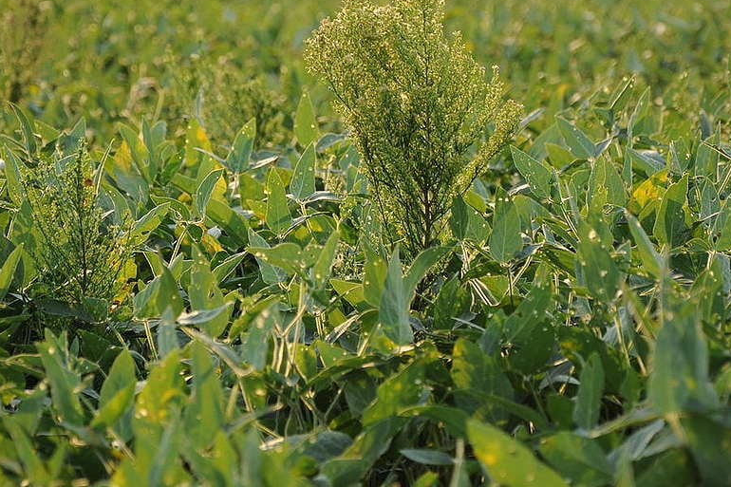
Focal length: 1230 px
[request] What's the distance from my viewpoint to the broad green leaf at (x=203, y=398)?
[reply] 1.35 m.
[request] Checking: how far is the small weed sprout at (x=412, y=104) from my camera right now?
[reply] 1.69 m.
